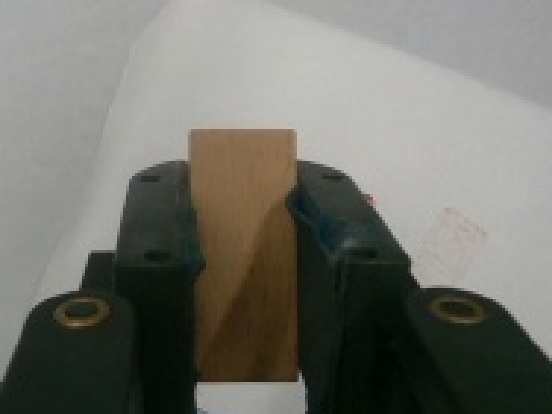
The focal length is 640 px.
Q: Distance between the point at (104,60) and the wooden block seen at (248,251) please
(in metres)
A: I'd say 0.100 m.
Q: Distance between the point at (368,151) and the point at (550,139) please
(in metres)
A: I'd say 0.049 m.
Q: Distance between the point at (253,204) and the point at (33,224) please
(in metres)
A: I'd say 0.086 m.
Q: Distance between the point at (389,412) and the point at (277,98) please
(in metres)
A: I'd say 0.110 m.
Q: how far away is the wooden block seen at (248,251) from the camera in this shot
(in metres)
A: 0.101 m or so.
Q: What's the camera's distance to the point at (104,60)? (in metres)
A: It's 0.177 m away.
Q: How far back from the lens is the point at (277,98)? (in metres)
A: 0.178 m, roughly.
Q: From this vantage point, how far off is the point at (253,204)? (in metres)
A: The camera is 0.101 m from the point at (253,204).
